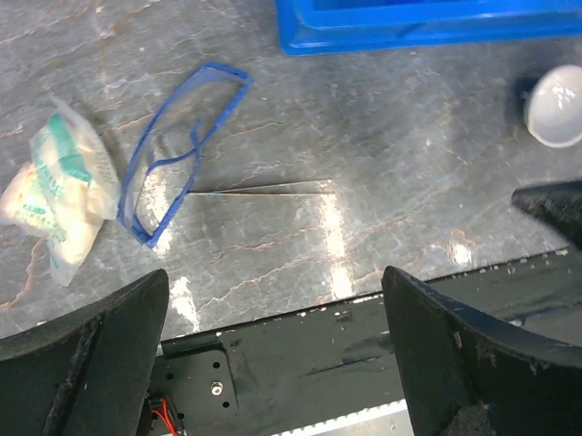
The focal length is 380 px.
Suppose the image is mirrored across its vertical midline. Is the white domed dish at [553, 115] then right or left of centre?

left

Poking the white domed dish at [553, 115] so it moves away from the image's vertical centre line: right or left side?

left

